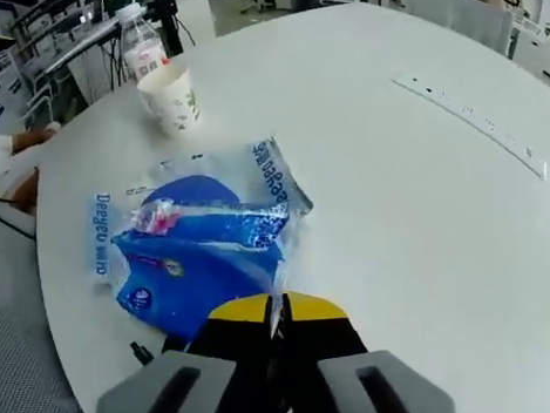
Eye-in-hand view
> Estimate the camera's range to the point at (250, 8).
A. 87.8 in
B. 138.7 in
B
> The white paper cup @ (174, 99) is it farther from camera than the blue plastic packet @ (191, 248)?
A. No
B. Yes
B
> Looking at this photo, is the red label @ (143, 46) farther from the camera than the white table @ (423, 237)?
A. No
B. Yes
B
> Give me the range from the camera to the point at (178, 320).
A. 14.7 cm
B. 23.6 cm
A
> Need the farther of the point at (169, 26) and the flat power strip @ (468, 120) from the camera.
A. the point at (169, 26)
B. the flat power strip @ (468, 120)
A
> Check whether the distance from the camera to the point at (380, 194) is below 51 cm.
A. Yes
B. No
A
